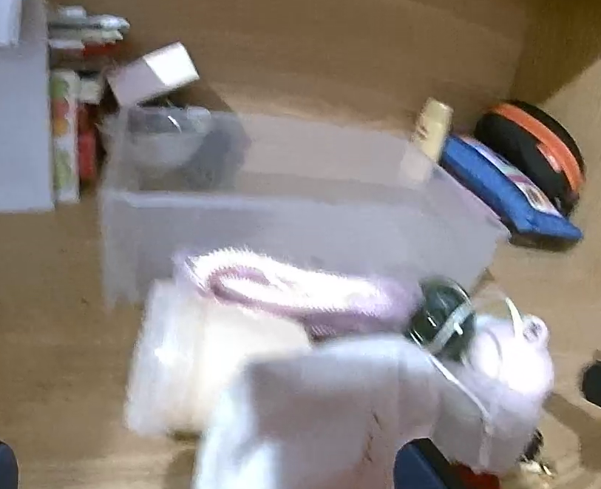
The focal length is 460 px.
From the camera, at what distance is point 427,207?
1.226ft

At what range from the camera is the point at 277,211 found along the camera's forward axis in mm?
232

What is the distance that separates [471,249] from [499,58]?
38.0cm

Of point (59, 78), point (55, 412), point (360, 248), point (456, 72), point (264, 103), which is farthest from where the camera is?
point (456, 72)

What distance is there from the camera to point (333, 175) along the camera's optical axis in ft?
1.344

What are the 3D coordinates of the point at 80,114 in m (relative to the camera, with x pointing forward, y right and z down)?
(0.313, -0.164, -0.107)

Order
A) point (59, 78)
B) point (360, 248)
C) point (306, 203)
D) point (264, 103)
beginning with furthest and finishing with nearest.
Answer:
point (264, 103), point (59, 78), point (360, 248), point (306, 203)

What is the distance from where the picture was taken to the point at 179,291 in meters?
0.169

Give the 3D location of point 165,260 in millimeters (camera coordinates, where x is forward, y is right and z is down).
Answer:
(231, -71, 7)

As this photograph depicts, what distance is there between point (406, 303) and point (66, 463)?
0.170m

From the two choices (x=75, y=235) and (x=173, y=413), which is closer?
(x=173, y=413)

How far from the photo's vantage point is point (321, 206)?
23.9 cm

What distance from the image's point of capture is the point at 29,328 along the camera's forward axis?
213mm

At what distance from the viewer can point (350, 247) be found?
26.1 cm

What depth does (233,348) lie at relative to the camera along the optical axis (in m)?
0.162

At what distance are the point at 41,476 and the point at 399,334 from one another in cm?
17.3

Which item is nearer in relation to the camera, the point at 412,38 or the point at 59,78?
the point at 59,78

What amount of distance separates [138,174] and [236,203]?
0.171 m

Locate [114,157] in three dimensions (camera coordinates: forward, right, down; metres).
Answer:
(0.236, -0.101, -0.051)

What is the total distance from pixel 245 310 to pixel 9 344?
132mm

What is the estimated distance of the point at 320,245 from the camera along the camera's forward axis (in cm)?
25.4

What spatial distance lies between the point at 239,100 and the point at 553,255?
39.2 cm

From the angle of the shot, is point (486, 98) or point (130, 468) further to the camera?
point (486, 98)
